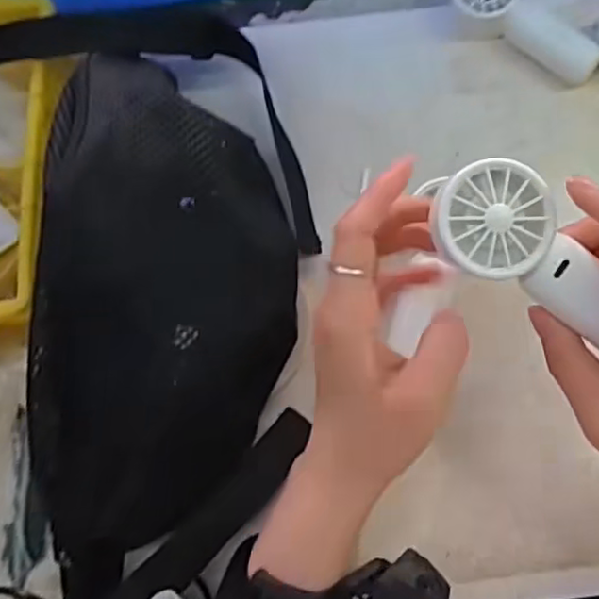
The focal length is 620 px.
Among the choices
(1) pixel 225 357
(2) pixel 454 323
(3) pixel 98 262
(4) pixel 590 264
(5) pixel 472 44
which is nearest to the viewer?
(4) pixel 590 264

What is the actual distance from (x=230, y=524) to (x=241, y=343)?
9.1 cm

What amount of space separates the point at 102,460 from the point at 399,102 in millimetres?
269

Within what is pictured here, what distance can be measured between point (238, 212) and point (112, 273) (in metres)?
0.077

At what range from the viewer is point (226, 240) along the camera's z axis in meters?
0.353

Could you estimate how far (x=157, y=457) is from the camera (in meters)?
0.336

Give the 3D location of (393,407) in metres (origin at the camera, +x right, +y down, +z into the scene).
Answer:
(0.039, 0.042, 0.254)

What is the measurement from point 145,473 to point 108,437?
1.04 inches

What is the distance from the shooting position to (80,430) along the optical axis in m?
0.319

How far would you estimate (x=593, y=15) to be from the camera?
0.371 metres

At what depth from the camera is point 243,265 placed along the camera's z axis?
35.8 cm

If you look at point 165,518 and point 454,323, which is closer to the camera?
point 454,323

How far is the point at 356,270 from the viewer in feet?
0.867

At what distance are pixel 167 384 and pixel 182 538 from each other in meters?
0.076

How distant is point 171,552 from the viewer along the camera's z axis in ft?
1.116

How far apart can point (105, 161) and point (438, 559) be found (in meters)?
0.265

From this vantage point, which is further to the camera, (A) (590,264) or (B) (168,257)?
(B) (168,257)

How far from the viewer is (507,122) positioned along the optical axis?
1.244ft

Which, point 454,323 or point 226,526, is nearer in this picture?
point 454,323

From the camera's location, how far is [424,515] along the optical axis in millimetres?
355

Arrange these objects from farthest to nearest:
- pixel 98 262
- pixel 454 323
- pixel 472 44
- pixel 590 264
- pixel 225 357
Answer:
pixel 472 44
pixel 225 357
pixel 98 262
pixel 454 323
pixel 590 264

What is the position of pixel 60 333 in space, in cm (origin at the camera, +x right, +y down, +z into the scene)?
(-10.3, 1.2, 31.0)

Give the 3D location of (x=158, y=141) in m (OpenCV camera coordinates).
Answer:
(-0.071, -0.083, 0.331)
